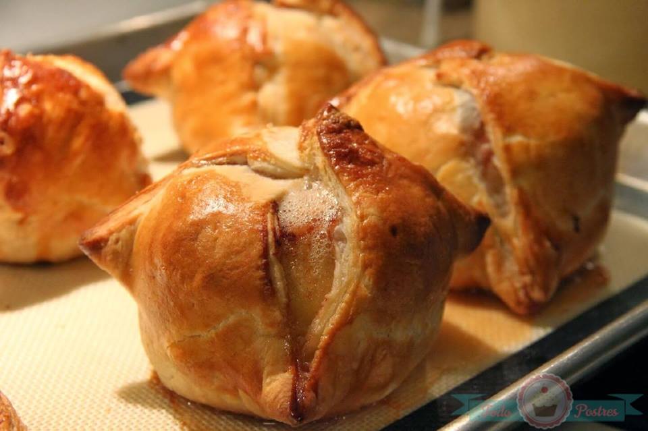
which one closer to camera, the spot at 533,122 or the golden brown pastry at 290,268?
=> That would be the golden brown pastry at 290,268.
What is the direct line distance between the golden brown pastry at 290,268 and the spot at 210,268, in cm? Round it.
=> Somewhere around 2 cm.
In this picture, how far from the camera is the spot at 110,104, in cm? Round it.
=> The camera is 43 cm from the spot at 110,104.
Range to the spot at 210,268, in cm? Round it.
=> The depth is 32 cm.
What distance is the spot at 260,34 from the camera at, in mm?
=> The camera is 476 mm from the spot at 260,34.
